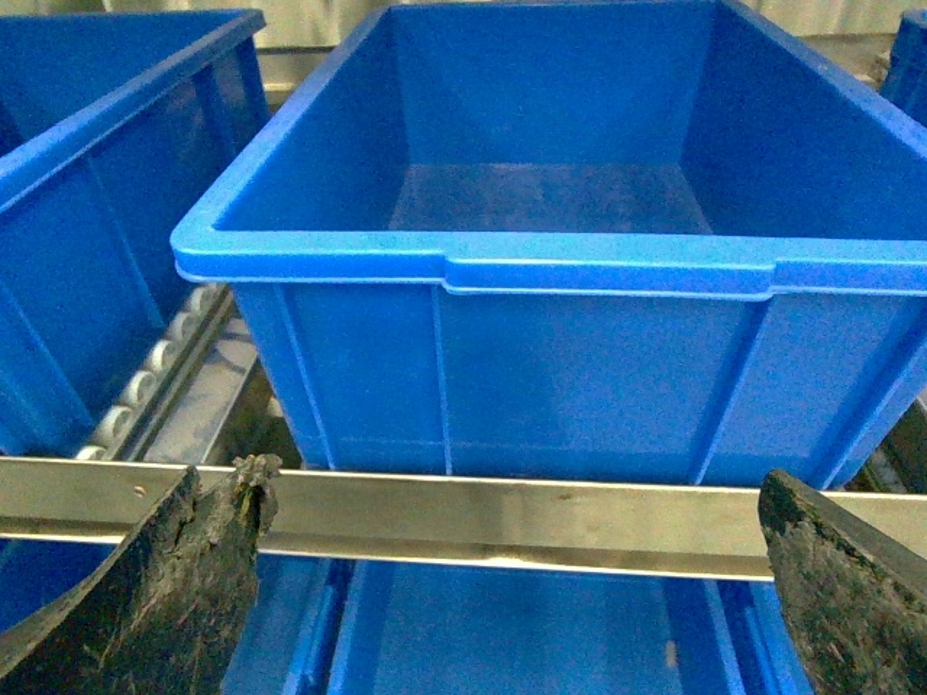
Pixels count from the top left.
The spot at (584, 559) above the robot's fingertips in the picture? No.
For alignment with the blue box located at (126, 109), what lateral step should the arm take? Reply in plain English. For the fingers to line up with the blue box located at (126, 109), the hand should shift 23.9 centimeters to the left.
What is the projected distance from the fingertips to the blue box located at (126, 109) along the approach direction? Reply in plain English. The blue box located at (126, 109) lies ahead of the gripper tips, along the gripper axis, by 34.4 centimeters.
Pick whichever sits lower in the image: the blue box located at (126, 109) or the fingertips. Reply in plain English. The fingertips are lower in the image.
